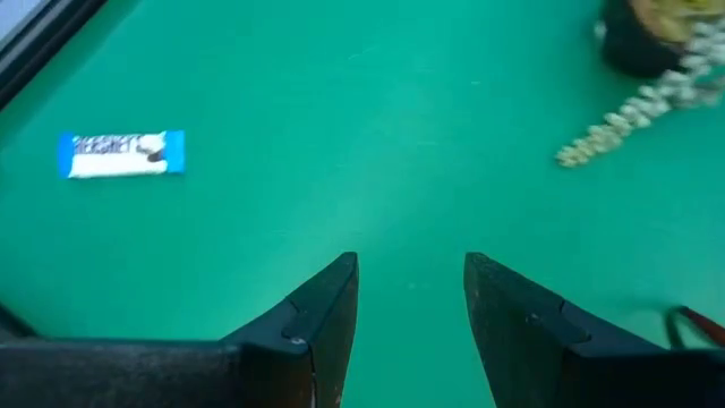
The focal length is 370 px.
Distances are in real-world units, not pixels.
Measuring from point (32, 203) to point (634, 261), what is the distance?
0.446m

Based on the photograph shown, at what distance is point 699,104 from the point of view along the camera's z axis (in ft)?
0.915

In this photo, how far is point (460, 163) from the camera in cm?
28.1

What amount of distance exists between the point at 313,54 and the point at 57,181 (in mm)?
215

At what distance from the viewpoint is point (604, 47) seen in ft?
0.974

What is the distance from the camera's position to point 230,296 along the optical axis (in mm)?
257

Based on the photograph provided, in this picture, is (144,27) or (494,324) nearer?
(494,324)

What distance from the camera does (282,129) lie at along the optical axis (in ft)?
0.926

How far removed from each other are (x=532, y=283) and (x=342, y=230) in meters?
0.195

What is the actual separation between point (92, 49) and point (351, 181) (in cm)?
23.5

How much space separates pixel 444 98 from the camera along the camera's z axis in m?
0.292

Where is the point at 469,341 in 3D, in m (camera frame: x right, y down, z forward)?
(0.072, 0.094, 0.256)

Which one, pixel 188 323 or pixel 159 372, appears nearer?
pixel 159 372

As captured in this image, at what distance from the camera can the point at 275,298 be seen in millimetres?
257

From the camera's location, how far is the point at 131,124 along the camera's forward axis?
11.00 inches

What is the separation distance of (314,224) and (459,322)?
124mm

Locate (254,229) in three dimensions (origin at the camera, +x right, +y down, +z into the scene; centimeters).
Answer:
(-8.1, 1.6, 26.7)

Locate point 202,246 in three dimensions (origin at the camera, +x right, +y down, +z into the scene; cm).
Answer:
(-11.8, 2.8, 26.3)

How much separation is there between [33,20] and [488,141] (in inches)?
14.28

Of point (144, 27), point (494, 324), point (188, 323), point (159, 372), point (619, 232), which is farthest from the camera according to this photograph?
point (144, 27)

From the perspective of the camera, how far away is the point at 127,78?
0.287 metres

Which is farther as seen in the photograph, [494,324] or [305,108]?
[305,108]

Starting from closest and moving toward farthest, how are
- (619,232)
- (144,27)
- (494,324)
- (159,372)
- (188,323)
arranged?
(159,372) < (494,324) < (188,323) < (619,232) < (144,27)
